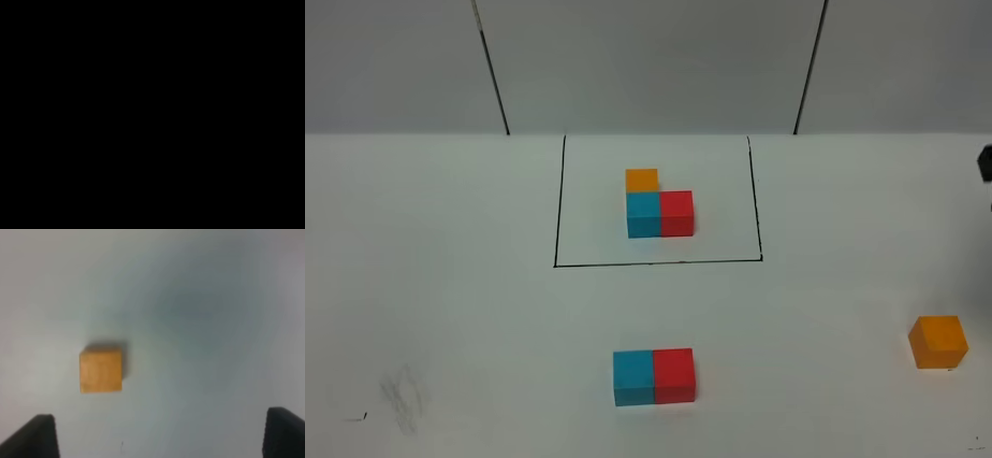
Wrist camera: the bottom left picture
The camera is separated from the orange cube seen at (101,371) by 0.230 m.
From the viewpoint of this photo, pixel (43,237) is 0.202 m away.
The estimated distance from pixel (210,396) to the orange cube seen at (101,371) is 0.108 m.
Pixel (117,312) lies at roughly 0.223 m from the camera.
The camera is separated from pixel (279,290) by 0.237 m.
